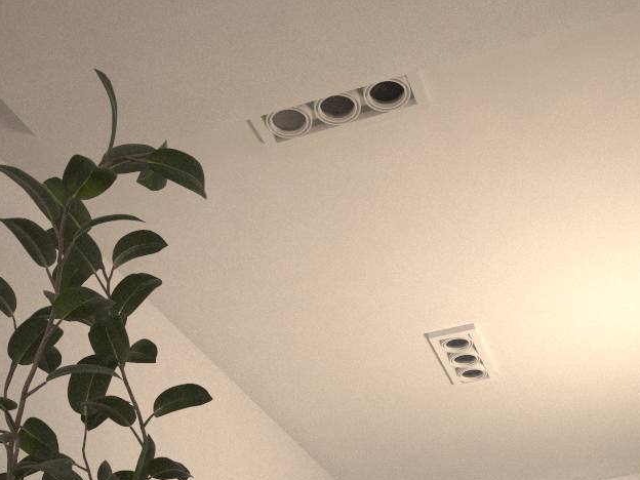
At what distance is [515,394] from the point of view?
548 centimetres

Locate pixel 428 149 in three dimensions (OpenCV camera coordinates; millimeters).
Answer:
(433, -360, 3668)

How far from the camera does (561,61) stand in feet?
10.9

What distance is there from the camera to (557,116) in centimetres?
353

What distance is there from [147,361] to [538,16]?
1719 mm

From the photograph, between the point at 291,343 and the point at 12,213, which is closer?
the point at 12,213

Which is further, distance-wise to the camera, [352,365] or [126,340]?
[352,365]

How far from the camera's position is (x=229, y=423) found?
5025 millimetres

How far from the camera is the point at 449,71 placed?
334cm

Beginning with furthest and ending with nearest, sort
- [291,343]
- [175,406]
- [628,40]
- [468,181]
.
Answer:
[291,343], [468,181], [628,40], [175,406]

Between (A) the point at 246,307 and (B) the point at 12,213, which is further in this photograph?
(A) the point at 246,307

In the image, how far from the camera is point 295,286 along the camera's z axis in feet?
14.6

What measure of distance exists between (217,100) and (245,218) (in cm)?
85

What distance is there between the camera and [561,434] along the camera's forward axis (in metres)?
6.00

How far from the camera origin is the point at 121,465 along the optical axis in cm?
387

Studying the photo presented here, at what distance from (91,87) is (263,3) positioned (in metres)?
0.69

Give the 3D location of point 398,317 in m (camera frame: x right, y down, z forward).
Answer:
(0.41, 0.40, 4.70)

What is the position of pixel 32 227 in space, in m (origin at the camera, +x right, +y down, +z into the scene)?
(-0.68, -0.03, 2.21)

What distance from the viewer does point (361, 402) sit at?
216 inches

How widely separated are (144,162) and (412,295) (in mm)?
2378

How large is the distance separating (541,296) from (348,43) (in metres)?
2.06

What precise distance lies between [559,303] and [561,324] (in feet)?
0.74

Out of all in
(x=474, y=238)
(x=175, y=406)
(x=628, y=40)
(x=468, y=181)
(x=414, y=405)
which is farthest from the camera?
(x=414, y=405)
